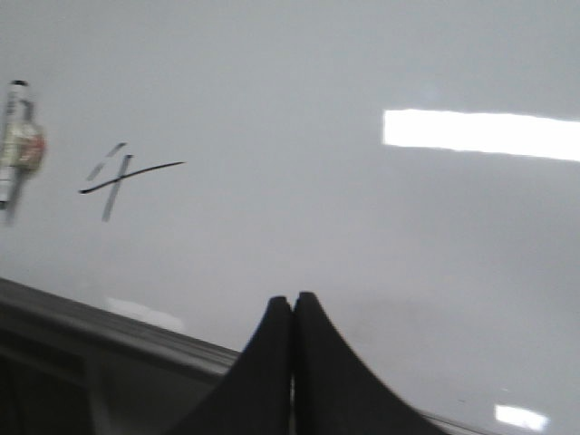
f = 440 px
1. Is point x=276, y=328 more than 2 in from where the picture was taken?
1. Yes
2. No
1. Yes
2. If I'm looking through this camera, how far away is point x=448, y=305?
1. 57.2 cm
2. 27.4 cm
2. 27.4 cm
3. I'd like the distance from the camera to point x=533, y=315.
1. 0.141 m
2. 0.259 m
2. 0.259 m
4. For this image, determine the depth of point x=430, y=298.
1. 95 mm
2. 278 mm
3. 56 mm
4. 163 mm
2. 278 mm
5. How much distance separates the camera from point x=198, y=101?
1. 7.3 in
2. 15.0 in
2. 15.0 in
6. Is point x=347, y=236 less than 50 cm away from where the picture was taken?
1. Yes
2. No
1. Yes
